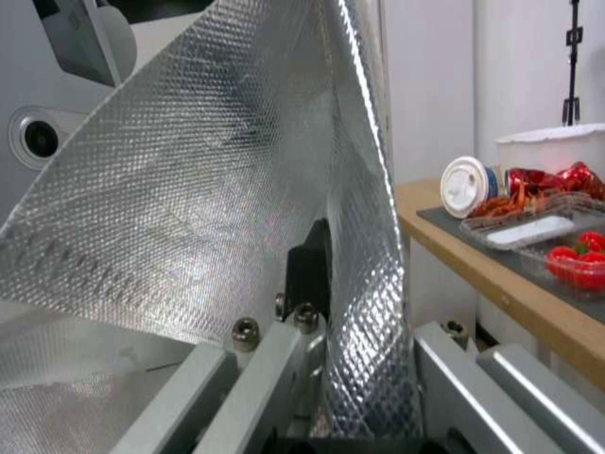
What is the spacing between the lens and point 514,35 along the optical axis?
43.21 inches

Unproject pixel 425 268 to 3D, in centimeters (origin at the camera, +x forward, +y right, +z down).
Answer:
(144.3, 56.9, 13.9)

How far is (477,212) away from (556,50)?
763 millimetres

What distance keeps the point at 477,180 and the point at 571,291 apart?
0.840 ft

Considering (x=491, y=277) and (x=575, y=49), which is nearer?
(x=491, y=277)

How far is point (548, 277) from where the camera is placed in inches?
13.24

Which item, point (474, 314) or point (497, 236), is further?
point (474, 314)

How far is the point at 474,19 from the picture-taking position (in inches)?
50.37

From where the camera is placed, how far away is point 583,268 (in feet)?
0.968

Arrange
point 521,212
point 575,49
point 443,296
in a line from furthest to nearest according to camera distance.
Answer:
1. point 443,296
2. point 575,49
3. point 521,212

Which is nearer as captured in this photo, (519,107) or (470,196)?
(470,196)

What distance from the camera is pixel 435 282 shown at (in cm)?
146.2

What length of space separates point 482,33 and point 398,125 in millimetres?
447

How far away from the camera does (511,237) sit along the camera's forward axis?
0.429 m

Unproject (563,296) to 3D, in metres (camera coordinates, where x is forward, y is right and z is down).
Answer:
(0.306, 0.261, 0.051)

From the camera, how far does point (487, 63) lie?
1.247m

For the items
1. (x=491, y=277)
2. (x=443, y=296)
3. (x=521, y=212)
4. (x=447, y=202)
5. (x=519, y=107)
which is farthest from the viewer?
(x=443, y=296)

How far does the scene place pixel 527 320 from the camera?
0.303 meters

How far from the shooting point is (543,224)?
44.2 centimetres

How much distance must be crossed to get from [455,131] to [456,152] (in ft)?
0.231

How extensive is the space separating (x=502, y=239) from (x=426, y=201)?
1.078 feet

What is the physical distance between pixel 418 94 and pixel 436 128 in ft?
0.456

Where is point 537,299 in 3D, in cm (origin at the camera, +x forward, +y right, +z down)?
(31.0, 23.8, 5.4)
